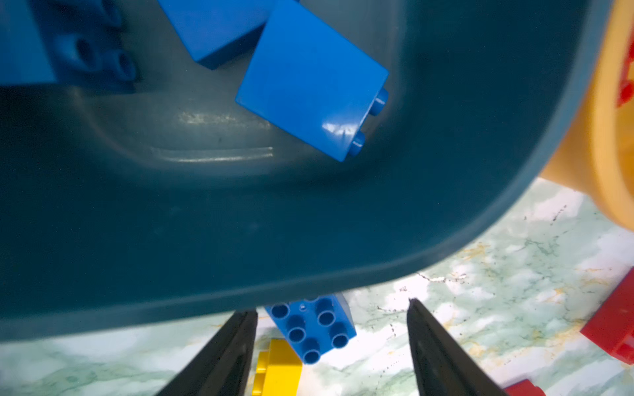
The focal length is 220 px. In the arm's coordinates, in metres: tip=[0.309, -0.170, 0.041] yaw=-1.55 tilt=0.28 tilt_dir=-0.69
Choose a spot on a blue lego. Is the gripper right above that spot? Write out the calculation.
Blue lego: at (311, 87)
Where the gripper would land: (316, 265)
Error right in the picture ≈ -0.004 m
Error up in the picture ≈ 0.083 m
Picture right, in the arm's axes = (cos(yaw), sin(yaw)) = (cos(-1.55), sin(-1.55)) = (0.021, -1.000)
Picture up, in the arm's axes = (-sin(yaw), cos(yaw)) = (1.000, 0.021)
Move = error right × picture right + error up × picture up = -0.004 × (0.021, -1.000) + 0.083 × (1.000, 0.021) = (0.083, 0.006) m
New position = tip + move = (0.309, -0.170) + (0.083, 0.006) = (0.392, -0.164) m
Length of the move = √(0.083² + 0.006²) = 0.083 m
Lined up (within 0.02 m)? 0.083 ≥ 0.02, so no
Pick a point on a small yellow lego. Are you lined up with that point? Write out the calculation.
Small yellow lego: at (278, 372)
Where the gripper would land: (316, 265)
Error right in the picture ≈ -0.024 m
Error up in the picture ≈ -0.052 m
Picture right, in the arm's axes = (cos(yaw), sin(yaw)) = (cos(-1.55), sin(-1.55)) = (0.021, -1.000)
Picture up, in the arm's axes = (-sin(yaw), cos(yaw)) = (1.000, 0.021)
Move = error right × picture right + error up × picture up = -0.024 × (0.021, -1.000) + (-0.052) × (1.000, 0.021) = (-0.053, 0.023) m
New position = tip + move = (0.309, -0.170) + (-0.053, 0.023) = (0.256, -0.147) m
Length of the move = √((-0.053)² + 0.023²) = 0.058 m
Lined up (within 0.02 m)? 0.058 ≥ 0.02, so no
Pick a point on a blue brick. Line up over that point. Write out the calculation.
Blue brick: at (73, 25)
Where the gripper would land: (316, 265)
Error right in the picture ≈ -0.073 m
Error up in the picture ≈ 0.099 m
Picture right, in the arm's axes = (cos(yaw), sin(yaw)) = (cos(-1.55), sin(-1.55)) = (0.021, -1.000)
Picture up, in the arm's axes = (-sin(yaw), cos(yaw)) = (1.000, 0.021)
Move = error right × picture right + error up × picture up = -0.073 × (0.021, -1.000) + 0.099 × (1.000, 0.021) = (0.097, 0.075) m
New position = tip + move = (0.309, -0.170) + (0.097, 0.075) = (0.406, -0.095) m
Length of the move = √(0.097² + 0.075²) = 0.123 m
Already lined up (within 0.02 m)? 0.123 ≥ 0.02, so no
